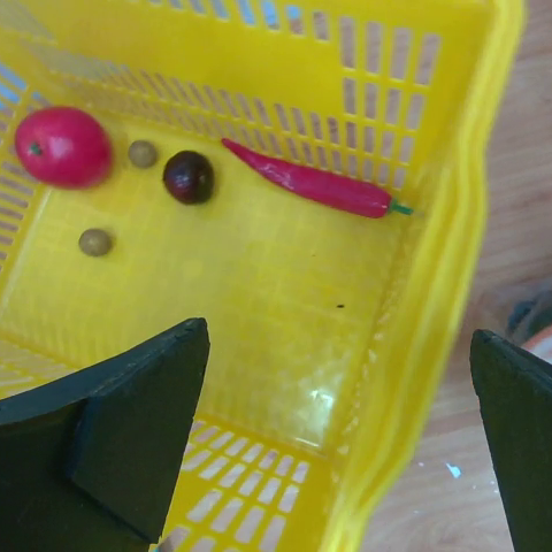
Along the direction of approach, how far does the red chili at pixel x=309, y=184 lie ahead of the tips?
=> 0.250 meters
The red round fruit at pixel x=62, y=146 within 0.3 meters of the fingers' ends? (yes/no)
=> no
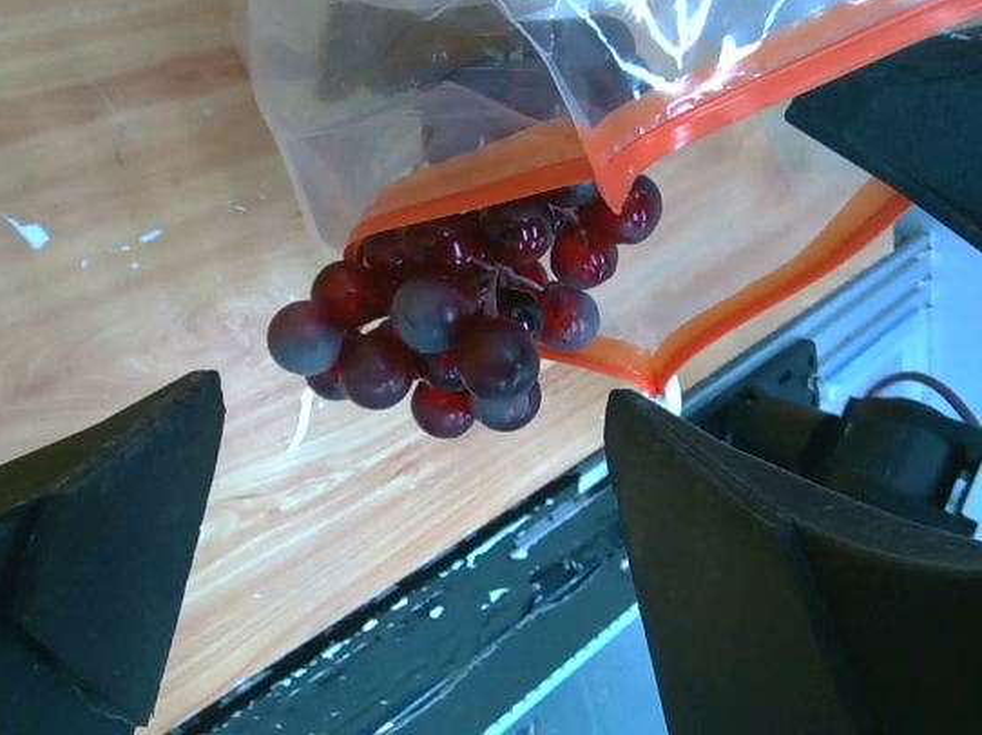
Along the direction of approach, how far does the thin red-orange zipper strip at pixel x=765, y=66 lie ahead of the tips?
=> 0.017 meters
